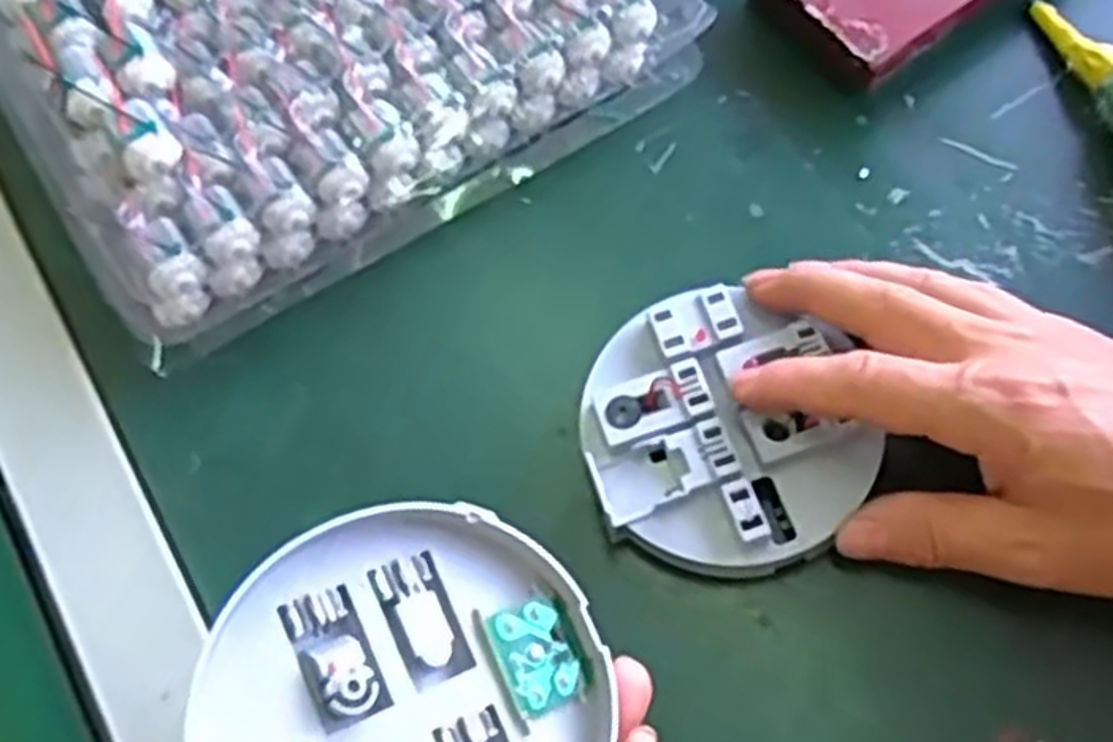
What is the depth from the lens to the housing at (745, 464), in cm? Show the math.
Edges: (578, 434), (885, 434)
Physical size across the view ≈ 10.6 cm
Apparent size = 885 - 578 = 307 px
Focal length ≈ 1050 px
Depth = focal length × physical size / apparent size = 1050 × 10.6 / 307 = 36.3 cm
